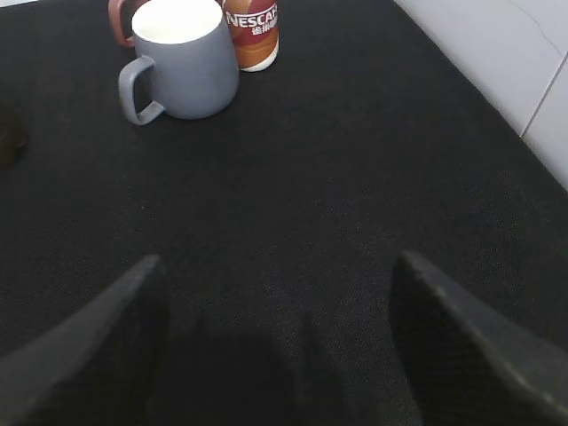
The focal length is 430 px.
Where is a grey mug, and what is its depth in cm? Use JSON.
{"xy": [178, 62], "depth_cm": 32.7}
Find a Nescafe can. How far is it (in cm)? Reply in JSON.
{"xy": [253, 30], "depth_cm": 37.0}
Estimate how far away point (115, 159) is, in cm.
34.4
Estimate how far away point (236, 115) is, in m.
0.37
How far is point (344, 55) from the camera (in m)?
0.41
